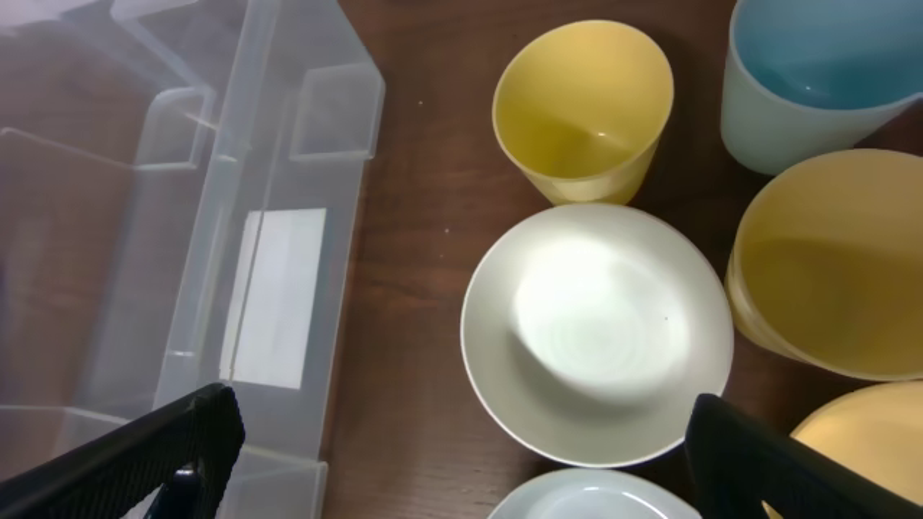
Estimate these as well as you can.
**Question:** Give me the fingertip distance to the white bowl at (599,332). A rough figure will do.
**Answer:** I'd put it at 17 cm.

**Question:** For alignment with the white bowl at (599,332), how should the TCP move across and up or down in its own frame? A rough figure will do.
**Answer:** Shift 8 cm right and 7 cm down.

